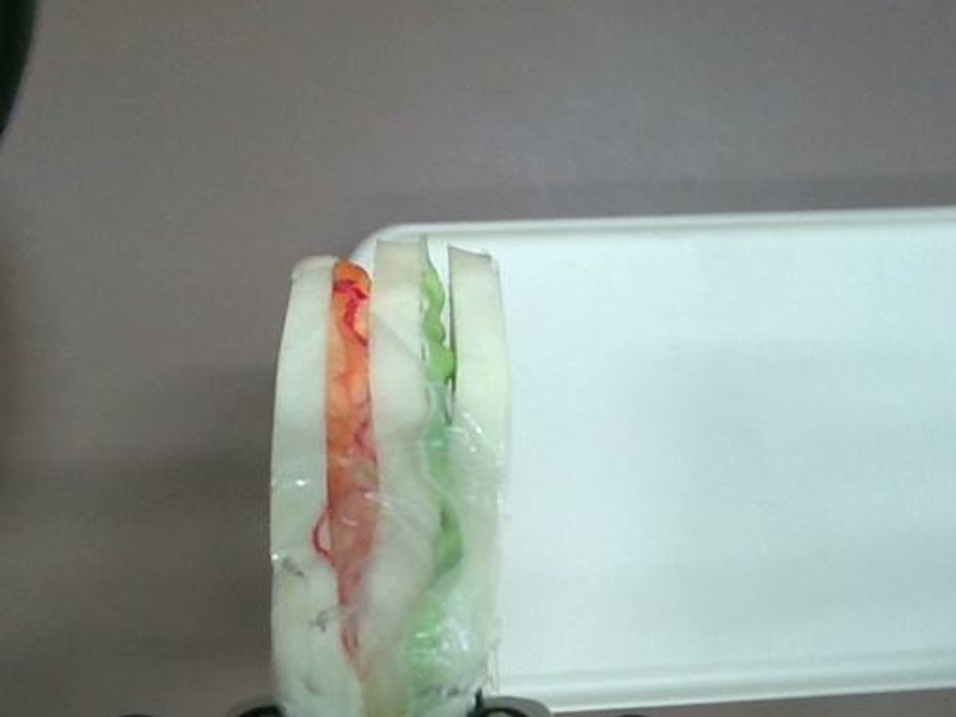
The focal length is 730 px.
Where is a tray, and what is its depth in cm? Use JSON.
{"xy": [791, 458], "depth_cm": 39.4}
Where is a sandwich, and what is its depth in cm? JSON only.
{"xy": [384, 516], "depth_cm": 12.2}
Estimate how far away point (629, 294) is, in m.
0.376
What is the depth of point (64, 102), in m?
0.353
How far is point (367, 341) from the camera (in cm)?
13.6
